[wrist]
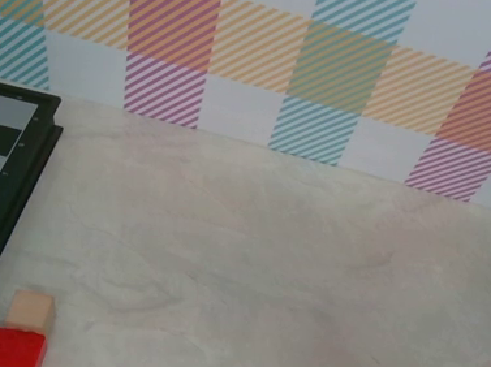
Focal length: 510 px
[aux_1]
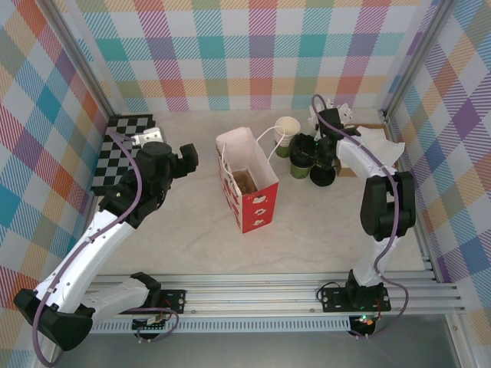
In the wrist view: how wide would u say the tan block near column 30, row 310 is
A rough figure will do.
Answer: 3 centimeters
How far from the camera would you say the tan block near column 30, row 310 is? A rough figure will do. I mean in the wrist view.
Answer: 39 centimeters
